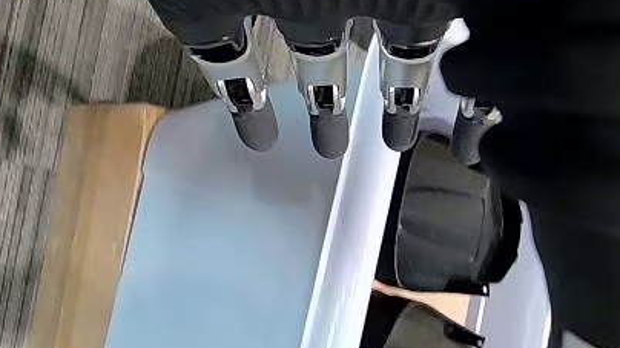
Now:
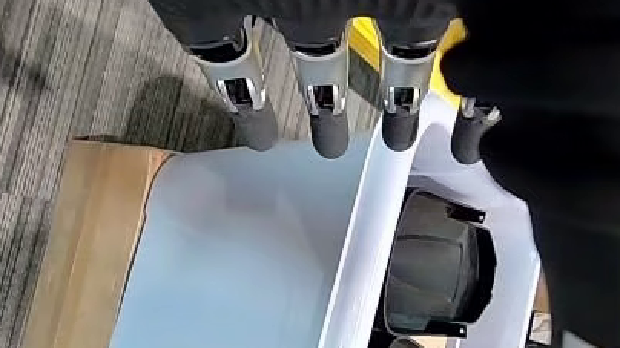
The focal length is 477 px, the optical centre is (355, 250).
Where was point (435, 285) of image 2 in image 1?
[454, 243]
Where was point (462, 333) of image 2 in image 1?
[486, 292]
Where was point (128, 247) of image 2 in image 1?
[127, 210]
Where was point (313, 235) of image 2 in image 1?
[306, 179]
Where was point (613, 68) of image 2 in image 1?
on the gripper
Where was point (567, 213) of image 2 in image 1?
on the gripper
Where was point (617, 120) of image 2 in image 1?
on the gripper
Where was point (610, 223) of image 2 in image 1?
on the gripper
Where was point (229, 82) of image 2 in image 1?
on the gripper
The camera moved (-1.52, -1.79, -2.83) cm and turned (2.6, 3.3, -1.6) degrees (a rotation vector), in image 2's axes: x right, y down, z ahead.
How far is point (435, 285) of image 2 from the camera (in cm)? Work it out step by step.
In image 1: (454, 243)
Lens distortion: small
Without the rotation = (454, 243) rotated by (-2.6, -3.3, 1.6) degrees = (426, 267)
Parallax in y = 267 - 285 = -18 px
Pixels from centre = 267 - 250 = 17 px
Depth = (focal length * move down - pixels from centre * move ahead) / parallax = (477 * (-1.79) - 17 * (-2.83)) / (-18) = (-853.83 - (-48.11)) / (-18) = -805.72 / (-18) = 44.8 cm
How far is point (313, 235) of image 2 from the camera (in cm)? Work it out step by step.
In image 1: (306, 179)
Lens distortion: small
Without the rotation = (306, 179) rotated by (-2.6, -3.3, 1.6) degrees = (280, 199)
Parallax in y = 199 - 235 = -36 px
Pixels from centre = 199 - 250 = -51 px
Depth = (focal length * move down - pixels from centre * move ahead) / parallax = (477 * (-1.79) - (-51) * (-2.83)) / (-36) = (-853.83 - 144.33) / (-36) = -998.16 / (-36) = 27.7 cm
